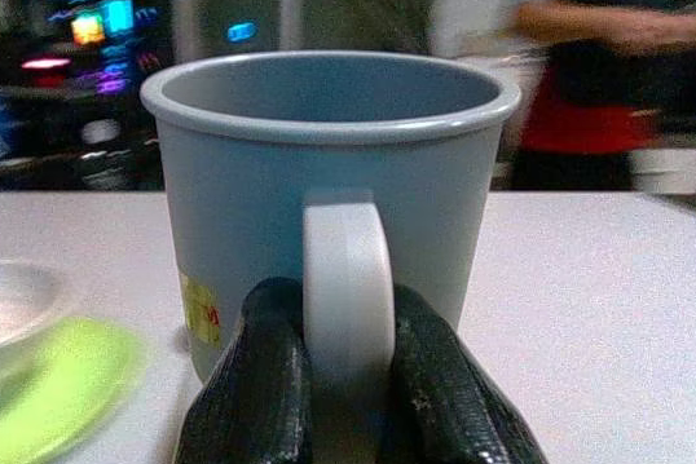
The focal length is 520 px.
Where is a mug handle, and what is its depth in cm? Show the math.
Pixel: (347, 268)
Endpoints: (304, 335), (393, 333)
Span in the image = √((393 - 304)² + (335 - 333)²) = 89 px
Physical span ≈ 1.2 cm
Distance from the camera = focal length · physical span / span in the image = 520 · 1.2 / 89 = 7.0 cm
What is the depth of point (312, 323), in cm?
7.0
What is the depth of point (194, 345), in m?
0.139
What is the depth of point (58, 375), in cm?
35.7
